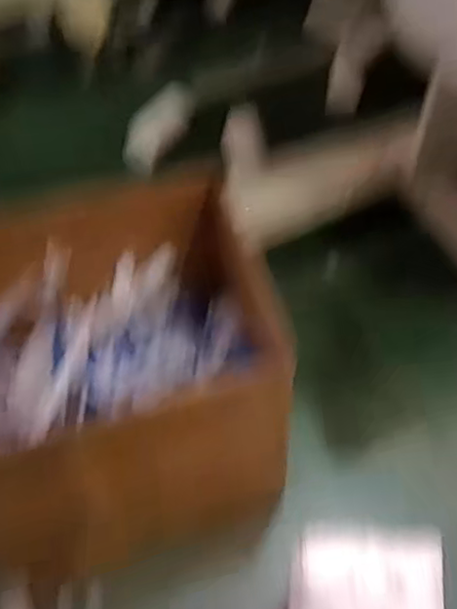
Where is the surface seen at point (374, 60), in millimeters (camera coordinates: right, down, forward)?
(304, -505, 1295)

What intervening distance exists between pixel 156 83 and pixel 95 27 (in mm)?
166

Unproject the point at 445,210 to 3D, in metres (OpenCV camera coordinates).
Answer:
(0.318, -0.137, 0.907)

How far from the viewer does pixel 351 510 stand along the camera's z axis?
922mm

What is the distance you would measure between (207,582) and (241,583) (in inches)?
1.77

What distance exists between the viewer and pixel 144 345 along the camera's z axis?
2.577ft

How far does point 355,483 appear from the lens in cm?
92.8

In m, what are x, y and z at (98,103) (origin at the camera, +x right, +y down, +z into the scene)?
(-0.281, -0.444, 1.448)

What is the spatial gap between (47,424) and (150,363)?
12.9cm

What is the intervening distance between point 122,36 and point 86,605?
45.10 inches

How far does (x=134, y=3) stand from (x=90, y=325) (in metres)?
1.016

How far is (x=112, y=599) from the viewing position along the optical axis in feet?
2.771

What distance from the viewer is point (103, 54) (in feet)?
4.686

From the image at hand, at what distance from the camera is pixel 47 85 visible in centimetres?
140.0

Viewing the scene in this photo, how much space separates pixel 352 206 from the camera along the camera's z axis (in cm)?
99.8

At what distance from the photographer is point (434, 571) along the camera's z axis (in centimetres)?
57.3

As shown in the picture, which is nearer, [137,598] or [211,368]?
[211,368]

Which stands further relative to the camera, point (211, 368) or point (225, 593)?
point (225, 593)

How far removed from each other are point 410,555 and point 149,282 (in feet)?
1.370

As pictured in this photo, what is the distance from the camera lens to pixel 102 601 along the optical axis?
2.756 ft
